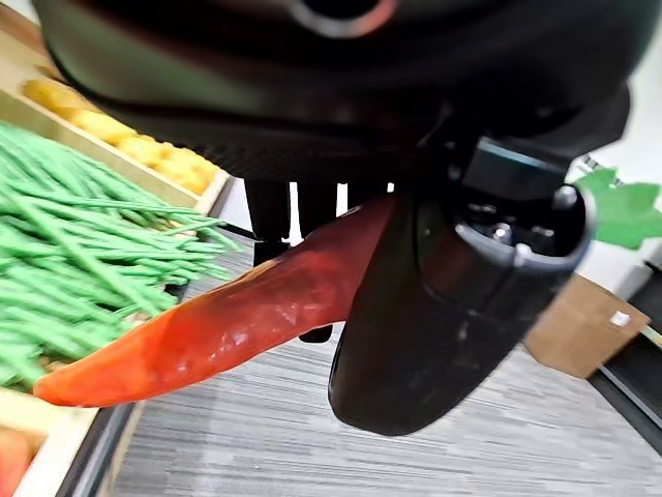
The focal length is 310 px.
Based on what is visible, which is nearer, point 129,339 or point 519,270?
point 519,270

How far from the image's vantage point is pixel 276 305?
0.335 ft

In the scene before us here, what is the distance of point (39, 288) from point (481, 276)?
0.28 meters

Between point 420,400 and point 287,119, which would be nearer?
point 287,119

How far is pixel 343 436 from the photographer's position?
100.5 cm

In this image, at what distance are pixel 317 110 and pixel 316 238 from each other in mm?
59

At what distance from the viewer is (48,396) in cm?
10.6

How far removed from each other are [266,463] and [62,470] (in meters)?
0.81

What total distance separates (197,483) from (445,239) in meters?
0.91

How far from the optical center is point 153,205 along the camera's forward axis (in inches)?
14.27

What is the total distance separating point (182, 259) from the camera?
12.09 inches

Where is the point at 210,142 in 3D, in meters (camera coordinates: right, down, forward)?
(-0.026, -0.023, 0.060)

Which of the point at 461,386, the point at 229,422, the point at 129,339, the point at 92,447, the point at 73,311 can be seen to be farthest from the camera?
the point at 229,422

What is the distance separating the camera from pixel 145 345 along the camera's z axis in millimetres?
101

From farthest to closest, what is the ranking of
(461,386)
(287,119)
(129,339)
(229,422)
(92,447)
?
(229,422)
(92,447)
(129,339)
(461,386)
(287,119)

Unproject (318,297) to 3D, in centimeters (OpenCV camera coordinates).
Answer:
(-0.9, 1.2, 10.5)

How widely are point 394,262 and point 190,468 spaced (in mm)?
908

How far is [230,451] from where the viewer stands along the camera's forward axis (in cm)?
81.2

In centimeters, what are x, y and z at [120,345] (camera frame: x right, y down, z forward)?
(-7.5, 2.7, 10.4)

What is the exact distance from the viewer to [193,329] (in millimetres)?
101

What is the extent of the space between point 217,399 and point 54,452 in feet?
2.79

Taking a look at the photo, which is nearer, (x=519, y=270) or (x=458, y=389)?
(x=519, y=270)

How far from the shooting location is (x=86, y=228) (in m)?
0.28
